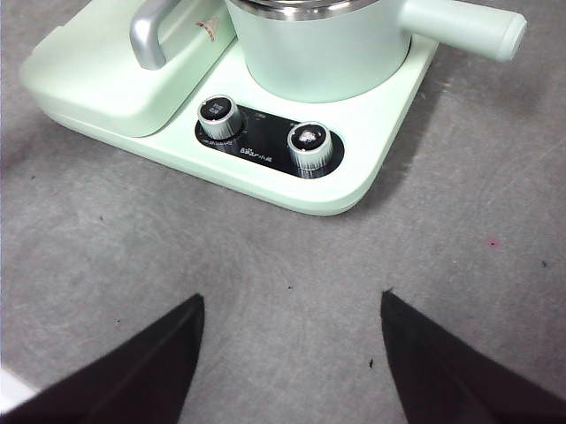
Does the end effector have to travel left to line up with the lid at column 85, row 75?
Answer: yes
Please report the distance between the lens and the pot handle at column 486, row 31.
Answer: 10.5 inches
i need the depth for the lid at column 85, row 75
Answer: 14.0 inches
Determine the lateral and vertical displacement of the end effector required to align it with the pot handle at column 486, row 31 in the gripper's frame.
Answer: 5.1 inches to the right and 3.4 inches up
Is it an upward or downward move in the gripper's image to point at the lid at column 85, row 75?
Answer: up
